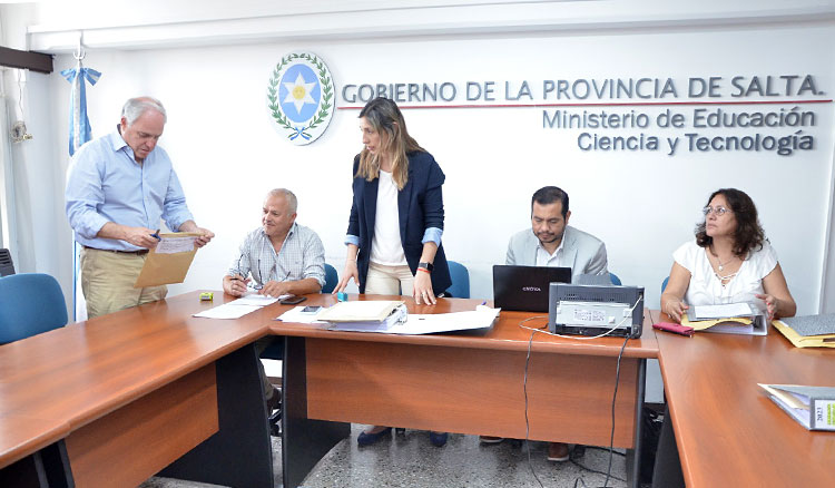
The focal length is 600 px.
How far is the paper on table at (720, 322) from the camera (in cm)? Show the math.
Opposite edges: (679, 322), (752, 326)
Real span ≈ 27.2 cm
Span in the image = √((752 - 679)² + (326 - 322)²) = 73 px
Distance from the camera = focal length · real span / span in the image = 600 · 27.2 / 73 = 223.6 cm
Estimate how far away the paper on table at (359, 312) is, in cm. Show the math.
Opposite edges: (317, 319), (402, 302)
Real span ≈ 33.9 cm
Span in the image = √((402 - 317)² + (319 - 302)²) = 87 px
Distance from the camera = focal length · real span / span in the image = 600 · 33.9 / 87 = 233.8 cm
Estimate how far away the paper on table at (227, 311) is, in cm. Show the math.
Opposite edges: (193, 315), (261, 307)
Real span ≈ 29.7 cm
Span in the image = √((261 - 193)² + (315 - 307)²) = 68 px
Distance from the camera = focal length · real span / span in the image = 600 · 29.7 / 68 = 262.1 cm
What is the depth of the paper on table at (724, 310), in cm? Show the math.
Opposite edges: (693, 312), (753, 310)
Real span ≈ 22.9 cm
Span in the image = √((753 - 693)² + (312 - 310)²) = 60 px
Distance from the camera = focal length · real span / span in the image = 600 · 22.9 / 60 = 229.0 cm
